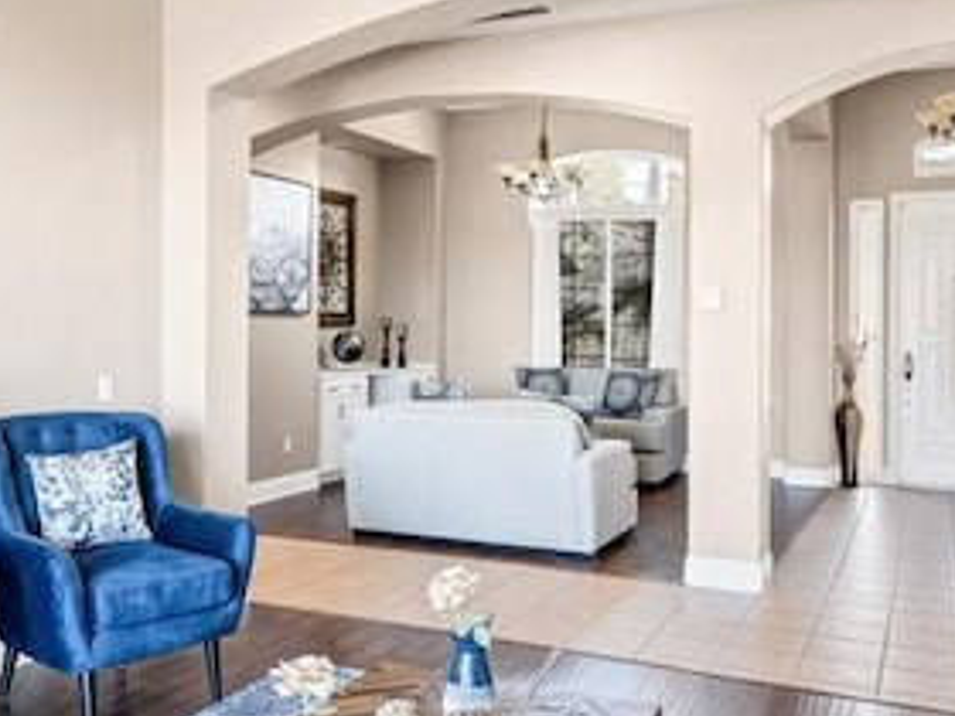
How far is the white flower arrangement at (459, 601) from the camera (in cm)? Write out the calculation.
Opposite edges: (463, 565), (482, 647)
Actual size ≈ 18.2 cm
Size in pixels = √((482 − 463)² + (647 − 565)²) = 84 px
Focal length ≈ 1130 px
Depth = focal length × actual size ÷ size in pixels = 1130 × 18.2 ÷ 84 = 244.8 cm
